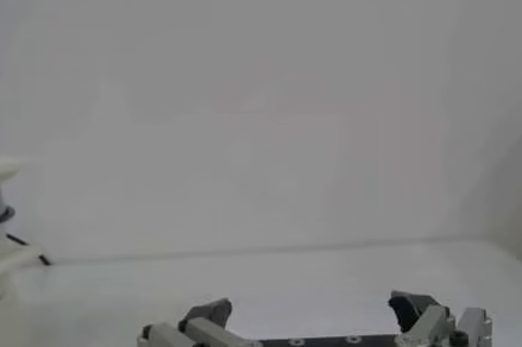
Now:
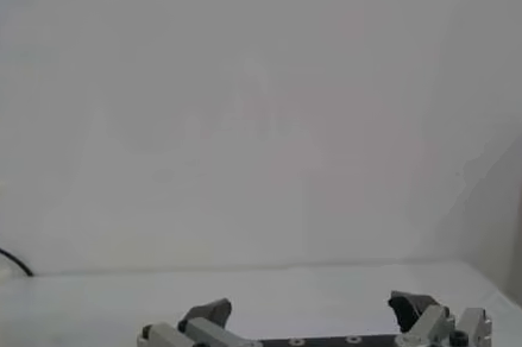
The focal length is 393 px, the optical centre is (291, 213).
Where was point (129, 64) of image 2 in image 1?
[141, 46]
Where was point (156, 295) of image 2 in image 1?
[177, 279]
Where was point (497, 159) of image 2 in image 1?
out of view
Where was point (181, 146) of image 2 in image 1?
[197, 129]
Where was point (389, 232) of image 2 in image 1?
[411, 211]
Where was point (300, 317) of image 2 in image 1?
[326, 298]
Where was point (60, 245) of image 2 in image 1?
[77, 232]
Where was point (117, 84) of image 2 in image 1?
[130, 67]
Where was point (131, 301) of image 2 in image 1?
[152, 286]
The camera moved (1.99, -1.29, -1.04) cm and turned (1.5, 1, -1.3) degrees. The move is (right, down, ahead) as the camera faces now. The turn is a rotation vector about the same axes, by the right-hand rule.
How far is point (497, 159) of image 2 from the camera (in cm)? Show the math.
In image 1: out of view, so can't triangulate
Depth: about 58.7 cm
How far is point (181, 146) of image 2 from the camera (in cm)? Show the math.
In image 1: (197, 129)
Lens distortion: small
Without the rotation = (197, 129) rotated by (-1.5, -1, 1.3) degrees = (192, 137)
Disparity in x = 192 - 181 = 11 px
Pixels from centre = 192 - 291 = -99 px
Depth = (focal length * move right - pixels from centre * move ahead) / disparity = (393 * 1.99 - (-99) * (-1.04)) / 11 = (782.07 - 102.96) / 11 = 679.11 / 11 = 61.7 cm
